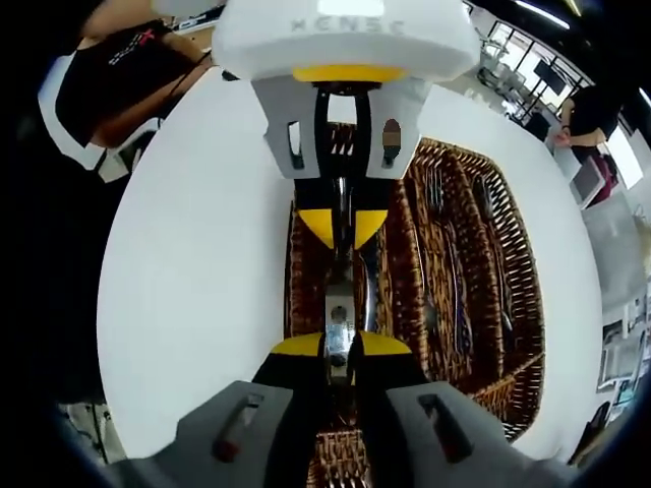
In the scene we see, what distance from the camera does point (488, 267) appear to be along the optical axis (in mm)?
161

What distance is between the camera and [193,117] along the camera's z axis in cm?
24.6

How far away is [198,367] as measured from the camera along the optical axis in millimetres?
130

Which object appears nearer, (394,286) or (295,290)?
(295,290)

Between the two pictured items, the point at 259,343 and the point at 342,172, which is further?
the point at 259,343

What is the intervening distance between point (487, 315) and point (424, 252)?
9.0 cm

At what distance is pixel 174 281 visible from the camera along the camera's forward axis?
0.511 ft

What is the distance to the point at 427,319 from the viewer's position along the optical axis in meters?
0.172

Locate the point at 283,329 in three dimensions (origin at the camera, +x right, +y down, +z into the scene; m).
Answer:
(-0.043, 0.075, 0.158)

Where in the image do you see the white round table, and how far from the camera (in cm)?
[193, 264], 16.6 cm

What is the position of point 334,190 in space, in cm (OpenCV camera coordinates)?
(-0.2, -2.8, 12.8)

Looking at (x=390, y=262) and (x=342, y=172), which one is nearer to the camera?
(x=342, y=172)

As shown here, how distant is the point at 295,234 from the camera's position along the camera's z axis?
0.455 feet

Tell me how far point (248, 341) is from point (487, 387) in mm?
203

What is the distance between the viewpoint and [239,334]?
150 millimetres

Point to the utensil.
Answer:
(339, 305)

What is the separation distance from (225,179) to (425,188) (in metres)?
0.226

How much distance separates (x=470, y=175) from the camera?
241 millimetres

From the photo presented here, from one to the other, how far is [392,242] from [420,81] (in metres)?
0.137
